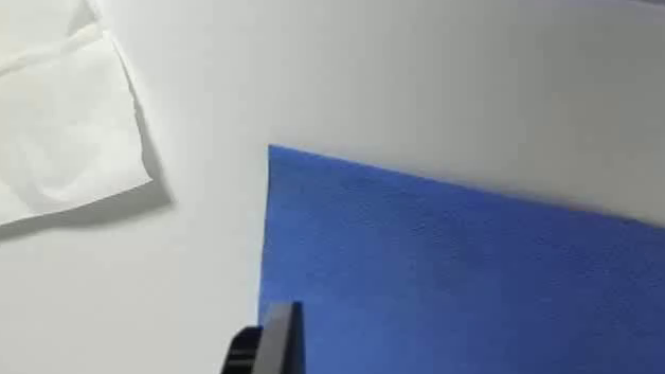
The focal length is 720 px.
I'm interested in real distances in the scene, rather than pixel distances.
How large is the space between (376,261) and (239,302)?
0.098 metres

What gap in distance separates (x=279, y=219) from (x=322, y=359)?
0.104m

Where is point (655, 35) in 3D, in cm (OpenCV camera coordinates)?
(14.2, -6.6, 32.0)

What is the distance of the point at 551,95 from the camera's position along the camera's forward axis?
344 millimetres

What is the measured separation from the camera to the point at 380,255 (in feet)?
1.342

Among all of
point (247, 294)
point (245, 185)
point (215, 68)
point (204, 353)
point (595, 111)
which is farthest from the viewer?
point (204, 353)

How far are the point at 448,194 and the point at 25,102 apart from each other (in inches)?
9.18

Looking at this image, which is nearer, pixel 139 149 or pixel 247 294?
pixel 139 149

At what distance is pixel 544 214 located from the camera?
37.1 centimetres

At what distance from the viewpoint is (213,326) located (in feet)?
1.541

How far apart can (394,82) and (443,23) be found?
0.122ft

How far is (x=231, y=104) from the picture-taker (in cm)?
38.9

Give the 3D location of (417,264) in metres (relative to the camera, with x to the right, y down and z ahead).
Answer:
(0.048, 0.044, 0.405)

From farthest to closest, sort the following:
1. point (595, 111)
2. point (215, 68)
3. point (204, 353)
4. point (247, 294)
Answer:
1. point (204, 353)
2. point (247, 294)
3. point (215, 68)
4. point (595, 111)

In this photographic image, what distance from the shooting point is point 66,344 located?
513mm

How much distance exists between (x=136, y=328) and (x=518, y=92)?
29.8 cm

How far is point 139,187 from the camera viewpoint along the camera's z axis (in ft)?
1.411

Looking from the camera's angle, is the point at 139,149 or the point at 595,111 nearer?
the point at 595,111

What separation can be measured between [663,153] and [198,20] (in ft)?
0.775

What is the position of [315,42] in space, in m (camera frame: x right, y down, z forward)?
(-0.008, -0.070, 0.361)

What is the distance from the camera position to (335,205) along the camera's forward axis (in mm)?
401

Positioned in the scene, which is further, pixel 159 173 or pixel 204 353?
pixel 204 353

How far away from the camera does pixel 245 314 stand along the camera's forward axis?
0.458m
